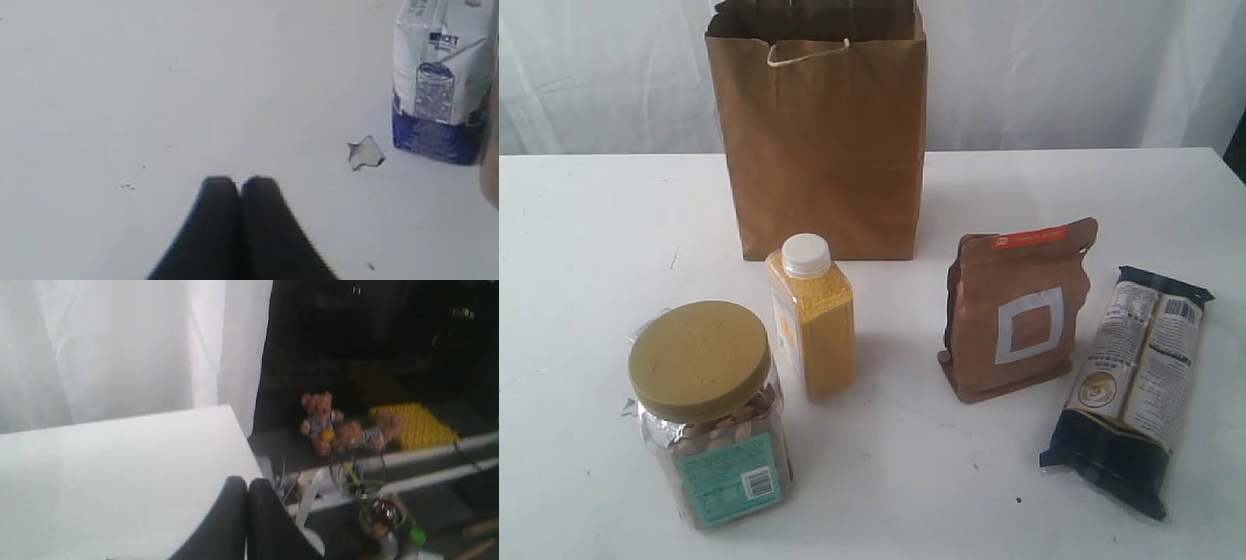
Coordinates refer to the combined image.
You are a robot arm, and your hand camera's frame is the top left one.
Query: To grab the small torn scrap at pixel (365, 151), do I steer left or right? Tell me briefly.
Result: Right, as far as I can tell.
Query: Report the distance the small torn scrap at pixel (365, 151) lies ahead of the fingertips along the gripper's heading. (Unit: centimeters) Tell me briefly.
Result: Around 23.8 cm forward.
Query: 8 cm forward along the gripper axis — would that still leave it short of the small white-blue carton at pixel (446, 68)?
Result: Yes.
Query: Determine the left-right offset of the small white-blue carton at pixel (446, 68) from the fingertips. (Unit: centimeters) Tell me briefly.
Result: Something like 10.1 cm right.
